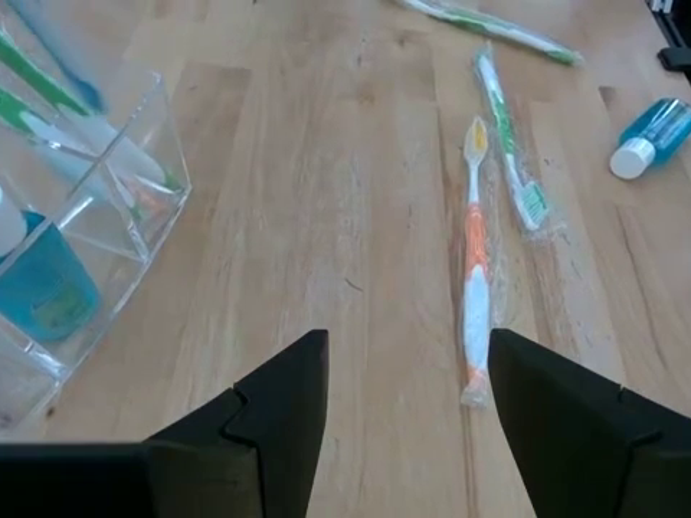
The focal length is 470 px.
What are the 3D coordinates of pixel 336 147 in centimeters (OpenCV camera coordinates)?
(-0.6, -7.4, 31.3)

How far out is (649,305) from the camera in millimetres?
264

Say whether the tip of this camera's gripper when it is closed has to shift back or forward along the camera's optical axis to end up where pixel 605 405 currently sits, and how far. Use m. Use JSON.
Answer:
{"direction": "back", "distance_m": 0.042}

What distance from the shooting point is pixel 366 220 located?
28.2 cm

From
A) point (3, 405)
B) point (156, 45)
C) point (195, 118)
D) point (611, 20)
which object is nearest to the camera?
point (3, 405)

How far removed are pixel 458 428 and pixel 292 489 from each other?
0.531 ft

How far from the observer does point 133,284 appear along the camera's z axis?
0.25 meters

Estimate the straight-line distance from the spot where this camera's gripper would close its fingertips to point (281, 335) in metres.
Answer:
0.14

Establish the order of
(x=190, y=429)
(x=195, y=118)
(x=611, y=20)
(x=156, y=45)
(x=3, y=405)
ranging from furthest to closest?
(x=611, y=20), (x=156, y=45), (x=195, y=118), (x=3, y=405), (x=190, y=429)

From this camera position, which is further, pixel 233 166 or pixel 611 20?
pixel 611 20

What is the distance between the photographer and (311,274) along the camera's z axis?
25.9 centimetres

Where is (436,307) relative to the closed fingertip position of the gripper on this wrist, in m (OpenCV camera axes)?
(0.036, 0.006, 0.144)

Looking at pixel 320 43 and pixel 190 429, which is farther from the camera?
pixel 320 43

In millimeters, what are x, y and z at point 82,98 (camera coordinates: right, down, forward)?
(-121, -74, 219)

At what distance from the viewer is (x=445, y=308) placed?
9.96 inches

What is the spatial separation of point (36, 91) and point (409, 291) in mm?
196

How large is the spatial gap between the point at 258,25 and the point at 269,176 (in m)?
0.16

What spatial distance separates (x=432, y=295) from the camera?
25.6 cm

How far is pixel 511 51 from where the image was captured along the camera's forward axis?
15.47 inches

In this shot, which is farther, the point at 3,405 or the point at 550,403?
the point at 3,405

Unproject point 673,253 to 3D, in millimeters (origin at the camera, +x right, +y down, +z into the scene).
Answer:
(208, -3, 286)

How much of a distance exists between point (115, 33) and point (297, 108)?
0.512 feet

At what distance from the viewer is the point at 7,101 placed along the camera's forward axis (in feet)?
0.63

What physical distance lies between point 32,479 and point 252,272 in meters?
0.22

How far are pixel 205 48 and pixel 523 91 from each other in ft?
0.82

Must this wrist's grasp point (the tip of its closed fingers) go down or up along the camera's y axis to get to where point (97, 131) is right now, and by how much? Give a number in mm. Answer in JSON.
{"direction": "up", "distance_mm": 78}

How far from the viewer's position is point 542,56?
0.39 meters
